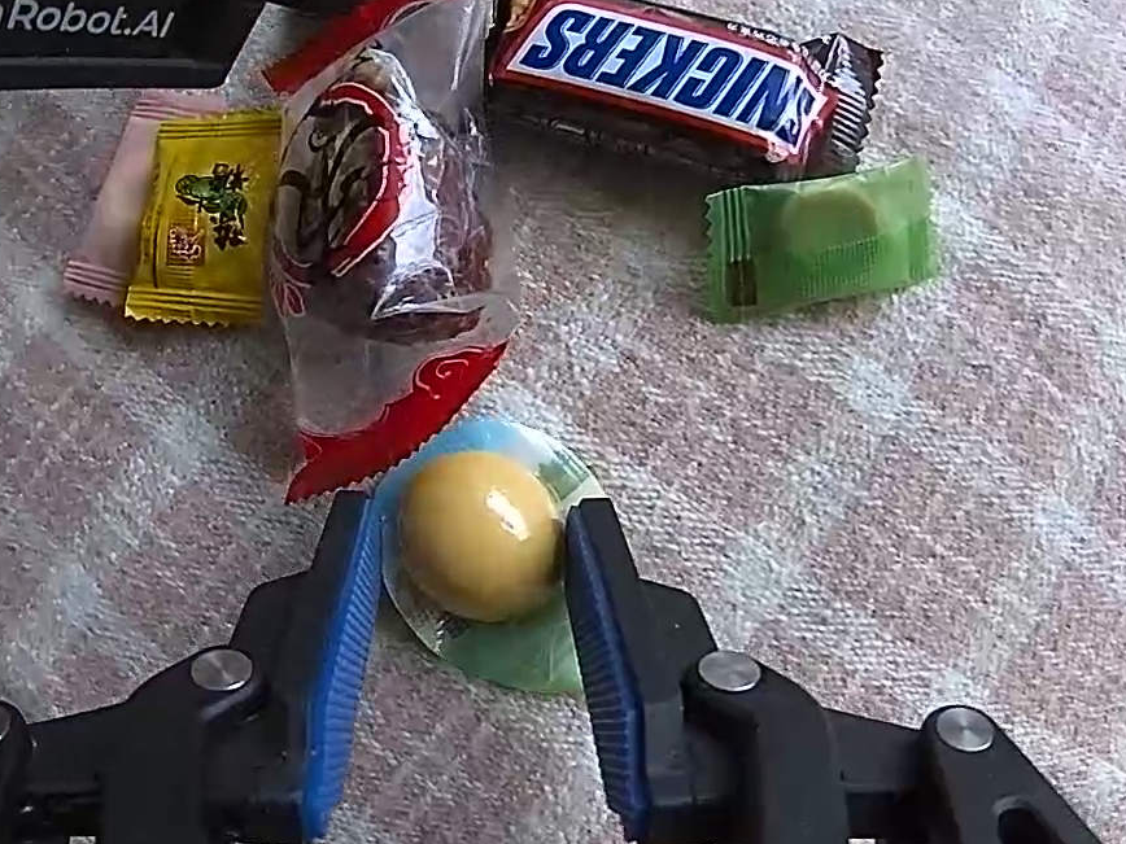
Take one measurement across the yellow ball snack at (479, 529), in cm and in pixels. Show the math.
Actual span: about 2.7 cm
Endpoints: (479, 451), (479, 621)
Apparent span = 621 - 451 = 170 px
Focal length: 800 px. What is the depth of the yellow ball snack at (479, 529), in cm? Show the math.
Depth = focal length * actual span / apparent span = 800 * 2.7 / 170 = 12.7 cm
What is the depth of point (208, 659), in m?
0.079
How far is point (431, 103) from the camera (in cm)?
12.2
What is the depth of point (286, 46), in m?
0.165
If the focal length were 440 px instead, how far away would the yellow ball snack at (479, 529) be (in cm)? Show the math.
Depth = focal length * actual span / apparent span = 440 * 2.7 / 170 = 7.0 cm
